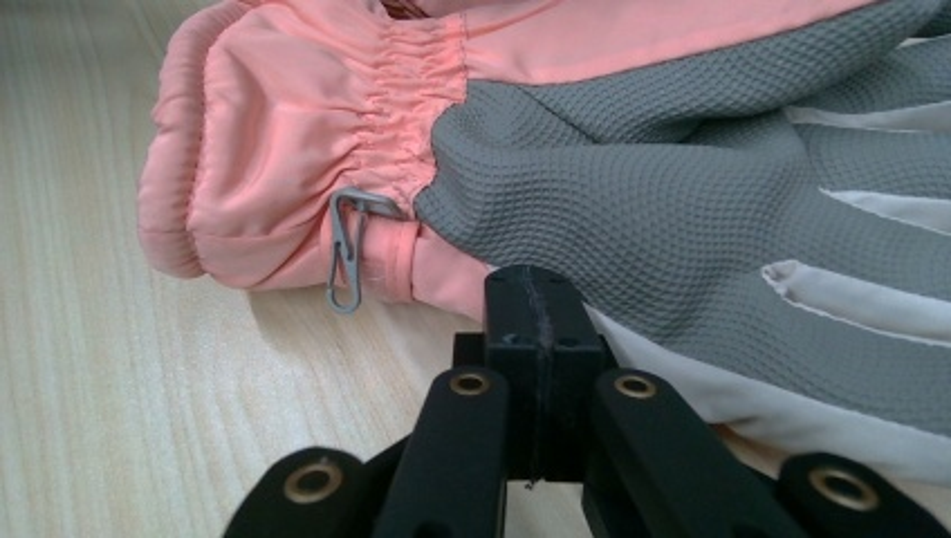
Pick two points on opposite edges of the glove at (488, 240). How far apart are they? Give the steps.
True span: about 13.2 cm
Edges: (142, 240), (848, 240)
Apparent span = 848 - 142 = 706 px
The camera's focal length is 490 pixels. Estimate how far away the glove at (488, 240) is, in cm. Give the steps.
Depth = focal length * true span / apparent span = 490 * 13.2 / 706 = 9.2 cm
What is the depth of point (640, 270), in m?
0.08
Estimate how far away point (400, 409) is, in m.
0.12
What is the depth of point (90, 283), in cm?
15.0
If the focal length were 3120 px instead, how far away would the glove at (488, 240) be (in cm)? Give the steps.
Depth = focal length * true span / apparent span = 3120 * 13.2 / 706 = 58.3 cm
